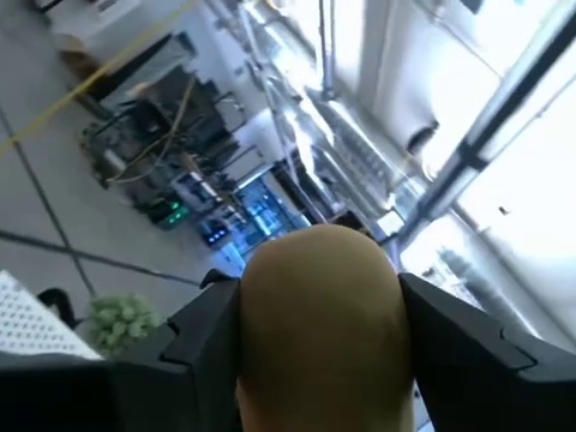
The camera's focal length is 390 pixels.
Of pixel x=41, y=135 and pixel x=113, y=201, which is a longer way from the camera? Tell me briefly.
My answer is pixel x=113, y=201.

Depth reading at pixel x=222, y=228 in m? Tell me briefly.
Roughly 5.87 meters from the viewpoint.

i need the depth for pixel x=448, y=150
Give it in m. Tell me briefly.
Maybe 3.75 meters.

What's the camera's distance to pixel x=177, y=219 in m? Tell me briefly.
Maybe 5.18 meters.

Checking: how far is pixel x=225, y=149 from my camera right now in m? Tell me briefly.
The camera is 5.75 meters from pixel x=225, y=149.

